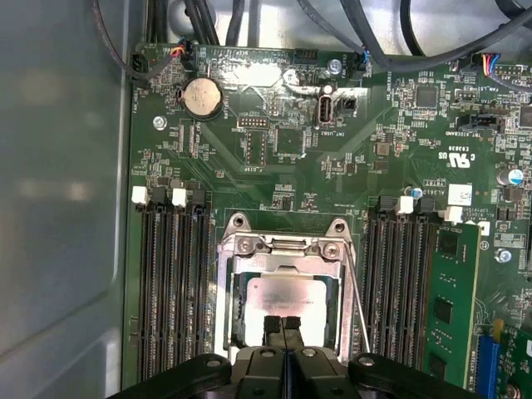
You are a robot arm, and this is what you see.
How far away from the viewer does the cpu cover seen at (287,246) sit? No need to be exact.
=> 18 cm
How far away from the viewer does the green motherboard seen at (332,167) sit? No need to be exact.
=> 18 cm
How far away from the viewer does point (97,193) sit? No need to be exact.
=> 16 cm
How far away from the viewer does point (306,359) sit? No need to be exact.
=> 11 cm
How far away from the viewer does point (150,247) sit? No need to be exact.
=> 18 cm
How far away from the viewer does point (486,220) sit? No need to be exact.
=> 18 cm
